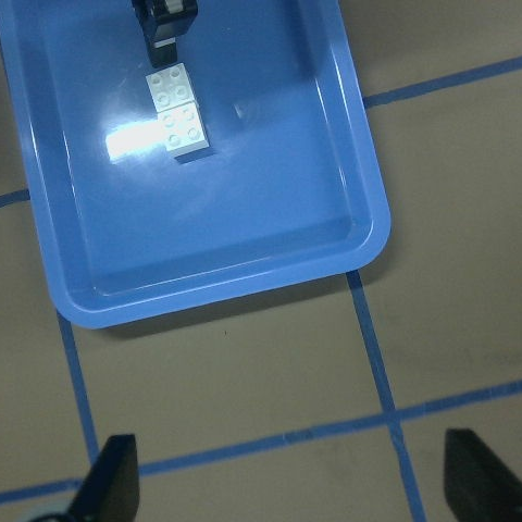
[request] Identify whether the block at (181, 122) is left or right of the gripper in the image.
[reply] left
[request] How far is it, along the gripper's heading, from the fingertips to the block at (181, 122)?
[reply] 25.3cm
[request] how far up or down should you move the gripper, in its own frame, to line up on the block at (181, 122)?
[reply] 13.9cm up
